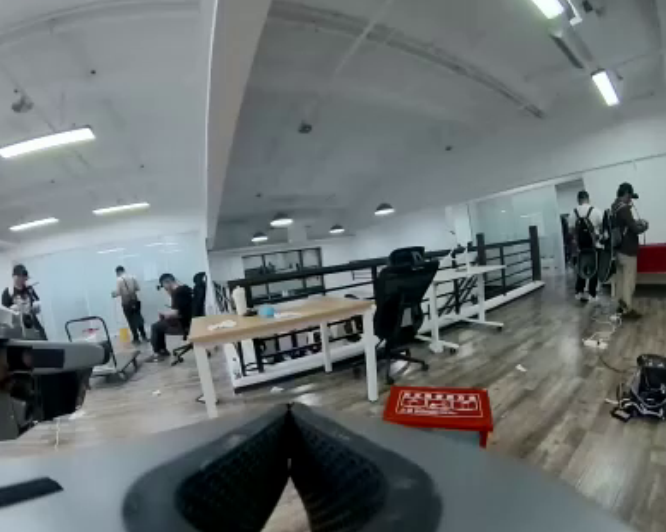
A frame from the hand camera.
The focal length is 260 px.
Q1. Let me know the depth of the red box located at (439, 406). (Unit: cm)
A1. around 81.0 cm

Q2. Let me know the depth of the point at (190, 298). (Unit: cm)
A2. around 298.7 cm

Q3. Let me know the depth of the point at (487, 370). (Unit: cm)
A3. around 196.9 cm

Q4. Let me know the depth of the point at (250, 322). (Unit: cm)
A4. around 148.3 cm

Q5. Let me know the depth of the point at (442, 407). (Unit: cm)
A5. around 80.1 cm

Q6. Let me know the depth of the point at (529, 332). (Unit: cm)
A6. around 258.9 cm

